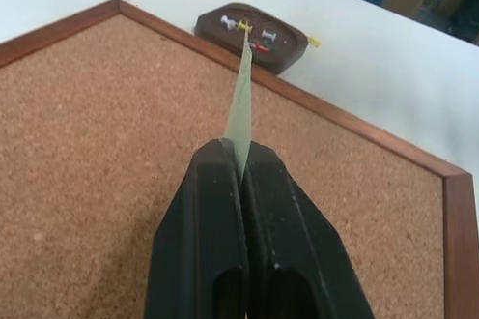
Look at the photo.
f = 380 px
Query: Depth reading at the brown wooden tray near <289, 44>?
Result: around 0.34m
